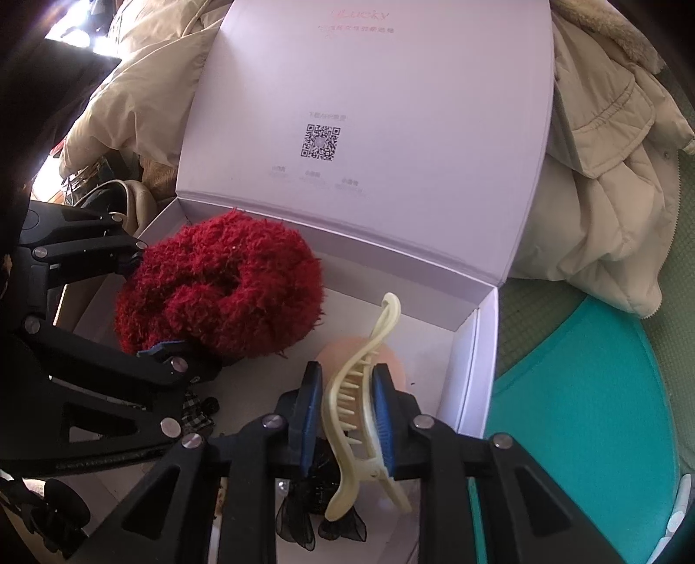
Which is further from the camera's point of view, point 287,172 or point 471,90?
point 287,172

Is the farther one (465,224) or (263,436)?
(465,224)

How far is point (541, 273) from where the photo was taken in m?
0.180

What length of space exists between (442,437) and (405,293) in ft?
0.328

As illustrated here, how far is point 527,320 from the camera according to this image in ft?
0.586

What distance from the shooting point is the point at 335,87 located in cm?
10.9

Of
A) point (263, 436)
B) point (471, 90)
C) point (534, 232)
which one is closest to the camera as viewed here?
point (263, 436)

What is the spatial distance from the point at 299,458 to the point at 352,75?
167 millimetres

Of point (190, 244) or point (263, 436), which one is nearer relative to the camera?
point (263, 436)

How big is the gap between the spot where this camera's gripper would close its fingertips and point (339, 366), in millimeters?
5

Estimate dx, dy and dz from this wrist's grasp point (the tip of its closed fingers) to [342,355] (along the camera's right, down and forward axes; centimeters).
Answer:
(-0.4, -0.6, 0.4)

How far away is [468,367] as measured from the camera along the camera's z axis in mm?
123

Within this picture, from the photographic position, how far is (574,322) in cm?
17.6

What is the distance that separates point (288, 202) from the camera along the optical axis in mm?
140

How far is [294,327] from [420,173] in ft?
0.308

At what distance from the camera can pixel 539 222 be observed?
15.6cm

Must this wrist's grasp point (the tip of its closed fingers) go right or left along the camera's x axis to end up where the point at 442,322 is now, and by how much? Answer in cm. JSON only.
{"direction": "right", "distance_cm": 6.0}

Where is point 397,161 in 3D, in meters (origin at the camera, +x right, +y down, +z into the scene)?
(0.024, -0.065, 0.116)

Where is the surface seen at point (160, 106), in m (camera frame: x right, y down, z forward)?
(-0.135, -0.137, 0.118)

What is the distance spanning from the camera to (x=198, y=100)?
0.424 ft

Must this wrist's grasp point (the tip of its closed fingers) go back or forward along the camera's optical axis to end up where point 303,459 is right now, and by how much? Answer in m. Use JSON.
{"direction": "back", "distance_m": 0.066}

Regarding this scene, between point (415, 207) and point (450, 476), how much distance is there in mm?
113

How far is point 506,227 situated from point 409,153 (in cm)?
6.0

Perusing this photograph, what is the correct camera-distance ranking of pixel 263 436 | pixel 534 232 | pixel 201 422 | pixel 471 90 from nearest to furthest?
pixel 263 436
pixel 471 90
pixel 201 422
pixel 534 232

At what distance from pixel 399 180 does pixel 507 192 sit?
5.4 cm

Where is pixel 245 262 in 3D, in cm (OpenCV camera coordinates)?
(-4.5, -1.5, 11.1)

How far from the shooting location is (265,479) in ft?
0.166
